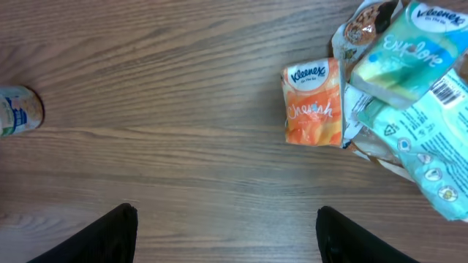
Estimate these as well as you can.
Q1. To pan the camera from the teal tissue pack at 404,50 toward the jar, which way should it turn, right or left?
A1. left

Q2. From the camera's view, is the claim 'the orange Kleenex pack at 312,111 is not right of the barcode' mistaken?
A2. no

Q3. Suppose I rotate this shot 90° counterclockwise to make it portrait. Will the barcode sit higher or lower in the frame than the jar?
A3. higher

Q4. If the left and right halves of the photo were swapped, would the teal tissue pack at 404,50 end up in the right half?
A4. no

Q5. If the photo is revealed on screen with a downward wipe, which of the jar or the teal tissue pack at 404,50 shows up first?
A5. the teal tissue pack

Q6. If the picture were flipped upside down, would the teal tissue pack at 404,50 be below the jar?
A6. yes

